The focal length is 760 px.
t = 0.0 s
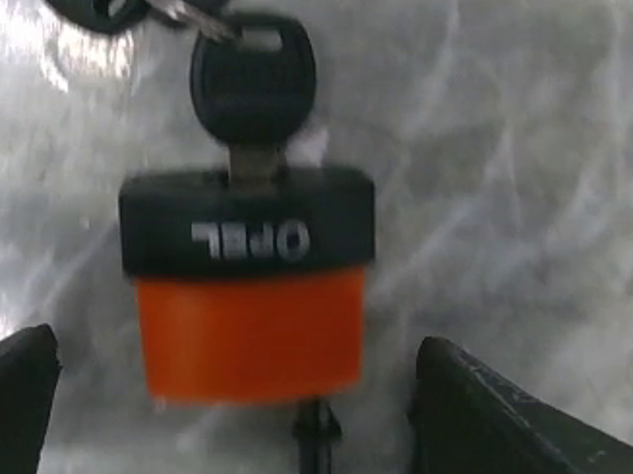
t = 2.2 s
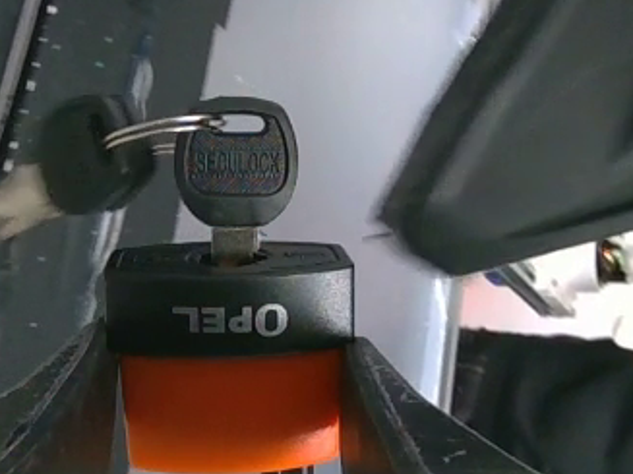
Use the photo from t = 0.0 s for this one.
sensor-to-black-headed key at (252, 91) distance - 13.5 cm
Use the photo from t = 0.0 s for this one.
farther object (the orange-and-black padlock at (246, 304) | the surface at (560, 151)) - the surface at (560, 151)
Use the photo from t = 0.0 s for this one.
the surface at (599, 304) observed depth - 16.9 cm
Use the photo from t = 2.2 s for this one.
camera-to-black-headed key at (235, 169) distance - 13.5 cm
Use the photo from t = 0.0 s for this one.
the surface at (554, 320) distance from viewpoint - 16.9 cm
